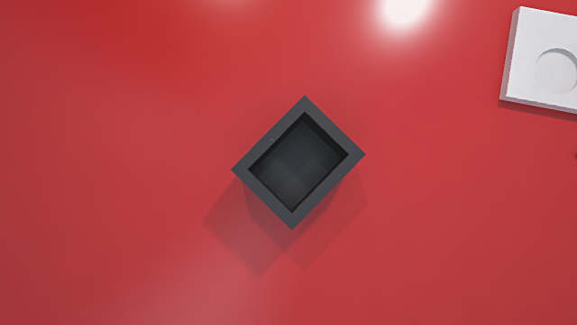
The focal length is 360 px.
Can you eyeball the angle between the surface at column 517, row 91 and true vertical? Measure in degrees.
90
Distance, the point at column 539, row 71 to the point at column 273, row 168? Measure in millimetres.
243
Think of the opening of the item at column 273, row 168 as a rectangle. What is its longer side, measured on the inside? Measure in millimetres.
60
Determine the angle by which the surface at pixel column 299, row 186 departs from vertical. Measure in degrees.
90
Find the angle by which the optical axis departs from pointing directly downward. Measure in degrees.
3
